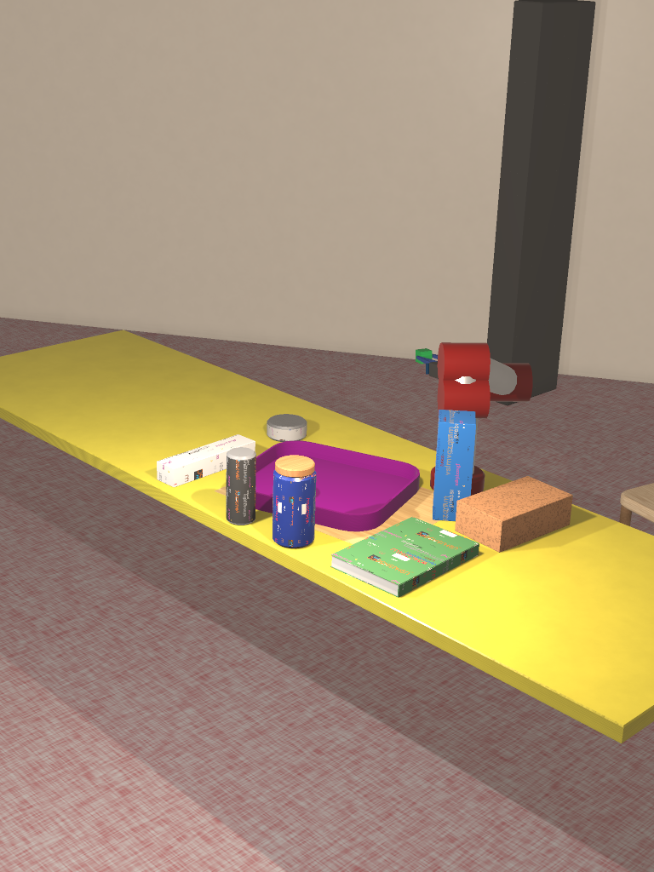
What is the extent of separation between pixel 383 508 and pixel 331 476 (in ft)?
0.74

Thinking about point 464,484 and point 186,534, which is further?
point 186,534

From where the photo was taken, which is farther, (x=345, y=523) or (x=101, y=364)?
(x=101, y=364)

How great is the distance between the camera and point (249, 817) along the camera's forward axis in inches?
104.86

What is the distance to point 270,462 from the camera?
8.363ft

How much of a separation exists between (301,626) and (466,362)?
4.185 ft

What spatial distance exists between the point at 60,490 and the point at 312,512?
2172 mm

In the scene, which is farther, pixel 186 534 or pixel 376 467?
pixel 186 534

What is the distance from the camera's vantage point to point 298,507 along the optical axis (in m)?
2.17

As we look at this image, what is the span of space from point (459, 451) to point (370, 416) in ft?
8.69

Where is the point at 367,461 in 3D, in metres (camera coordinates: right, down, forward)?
(0.081, 0.050, 2.529)

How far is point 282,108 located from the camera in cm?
535.8

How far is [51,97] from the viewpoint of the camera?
558.0cm

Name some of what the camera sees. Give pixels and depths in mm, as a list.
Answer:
- can (286, 427): 2651 mm

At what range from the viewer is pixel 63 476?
429.3 cm

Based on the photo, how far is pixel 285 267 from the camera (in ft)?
18.38

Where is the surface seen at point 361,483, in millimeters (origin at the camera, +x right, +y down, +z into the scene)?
(67, 92, 2468)

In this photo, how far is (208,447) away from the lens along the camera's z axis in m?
2.52
